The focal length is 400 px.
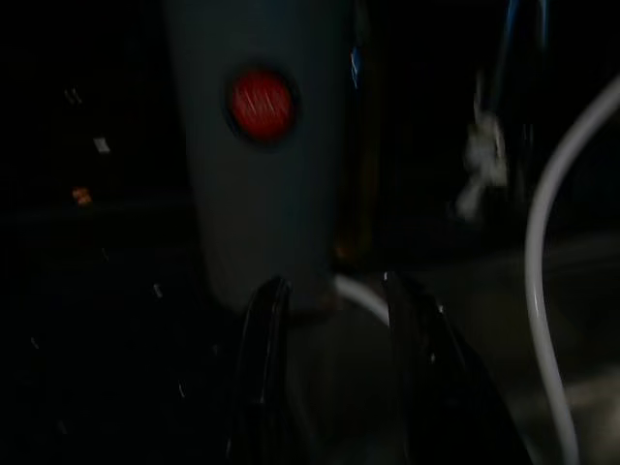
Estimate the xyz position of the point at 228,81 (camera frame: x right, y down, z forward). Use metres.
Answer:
(-0.048, -0.085, 0.223)

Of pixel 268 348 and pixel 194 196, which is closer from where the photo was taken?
pixel 268 348

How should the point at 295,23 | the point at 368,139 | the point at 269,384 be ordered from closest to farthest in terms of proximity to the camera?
the point at 269,384, the point at 295,23, the point at 368,139

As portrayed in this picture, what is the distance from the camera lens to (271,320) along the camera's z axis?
0.281 feet

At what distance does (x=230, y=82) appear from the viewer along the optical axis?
224 mm

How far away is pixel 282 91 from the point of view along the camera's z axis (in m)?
0.227

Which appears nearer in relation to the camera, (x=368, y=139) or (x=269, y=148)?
(x=269, y=148)

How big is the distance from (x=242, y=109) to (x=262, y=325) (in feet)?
0.569

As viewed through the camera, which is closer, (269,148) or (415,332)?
(415,332)

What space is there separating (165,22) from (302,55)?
80 mm

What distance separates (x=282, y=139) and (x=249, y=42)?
0.182ft

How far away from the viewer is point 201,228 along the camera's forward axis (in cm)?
28.2

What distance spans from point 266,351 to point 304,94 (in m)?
0.186

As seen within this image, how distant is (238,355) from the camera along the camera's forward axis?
2.99 inches

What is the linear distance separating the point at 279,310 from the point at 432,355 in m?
0.034

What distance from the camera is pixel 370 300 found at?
14.87 inches

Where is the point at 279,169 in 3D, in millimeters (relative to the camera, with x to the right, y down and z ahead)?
(-21, -39, 246)

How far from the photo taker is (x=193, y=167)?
0.256 m

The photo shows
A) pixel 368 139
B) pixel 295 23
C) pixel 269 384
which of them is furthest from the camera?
pixel 368 139

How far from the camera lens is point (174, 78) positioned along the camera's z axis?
238mm

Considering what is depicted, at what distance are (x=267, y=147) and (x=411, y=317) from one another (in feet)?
0.571

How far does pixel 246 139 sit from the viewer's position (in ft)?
0.776

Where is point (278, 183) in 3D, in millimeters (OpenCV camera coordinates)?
(-22, -30, 251)
